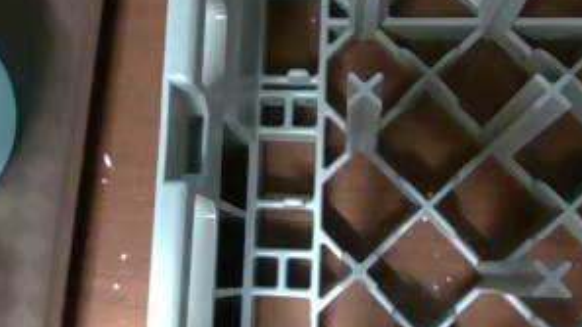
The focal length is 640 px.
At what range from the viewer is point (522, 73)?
27.6cm

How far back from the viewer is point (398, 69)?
0.276 m

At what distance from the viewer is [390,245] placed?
0.260 m

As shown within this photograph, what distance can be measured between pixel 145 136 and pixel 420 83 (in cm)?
12.4

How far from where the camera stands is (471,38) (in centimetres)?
26.9

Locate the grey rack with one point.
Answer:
(532, 157)

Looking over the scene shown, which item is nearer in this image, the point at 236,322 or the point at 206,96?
the point at 206,96

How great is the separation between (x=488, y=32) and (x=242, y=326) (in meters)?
0.159

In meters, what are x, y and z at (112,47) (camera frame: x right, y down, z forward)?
(-0.084, -0.054, 0.300)

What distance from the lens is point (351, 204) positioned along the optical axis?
0.275 m

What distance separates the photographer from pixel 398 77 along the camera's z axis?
0.276 meters

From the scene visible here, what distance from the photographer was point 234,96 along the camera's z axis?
239 mm

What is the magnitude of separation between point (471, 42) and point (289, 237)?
11.1 centimetres

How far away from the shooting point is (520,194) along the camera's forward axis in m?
0.269

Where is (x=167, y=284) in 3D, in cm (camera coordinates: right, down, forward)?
(-3.5, 3.5, 17.8)

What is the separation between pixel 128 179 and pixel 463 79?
0.506ft

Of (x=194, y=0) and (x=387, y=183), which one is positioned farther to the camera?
(x=387, y=183)

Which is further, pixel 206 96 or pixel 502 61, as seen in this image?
pixel 502 61
